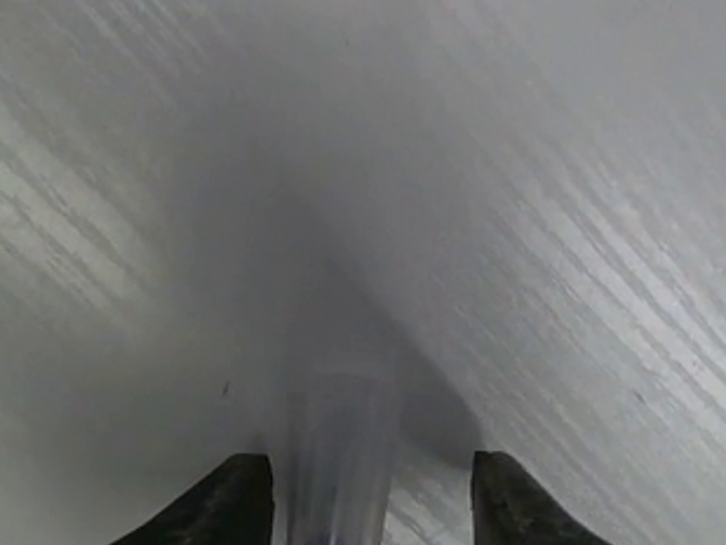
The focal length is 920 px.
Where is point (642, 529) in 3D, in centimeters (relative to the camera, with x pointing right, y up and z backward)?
(4.9, -4.5, -15.4)

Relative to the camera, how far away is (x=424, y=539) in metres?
0.152

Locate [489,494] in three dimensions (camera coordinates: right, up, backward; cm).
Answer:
(1.7, -2.9, -11.8)

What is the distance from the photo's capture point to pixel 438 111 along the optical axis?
0.134m

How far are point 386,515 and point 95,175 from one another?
7.0 centimetres

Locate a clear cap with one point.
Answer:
(344,463)

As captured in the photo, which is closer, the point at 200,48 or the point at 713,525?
the point at 200,48

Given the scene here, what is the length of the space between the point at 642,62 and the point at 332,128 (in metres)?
0.046

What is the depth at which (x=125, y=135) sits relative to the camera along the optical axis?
5.22 inches

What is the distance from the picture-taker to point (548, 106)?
0.135 m

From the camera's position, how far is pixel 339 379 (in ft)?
0.470

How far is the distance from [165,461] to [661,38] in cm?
9.8

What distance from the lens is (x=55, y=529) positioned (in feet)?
0.481

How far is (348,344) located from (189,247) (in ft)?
0.092

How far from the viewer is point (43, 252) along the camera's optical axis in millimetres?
136

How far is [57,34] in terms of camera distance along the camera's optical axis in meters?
0.129
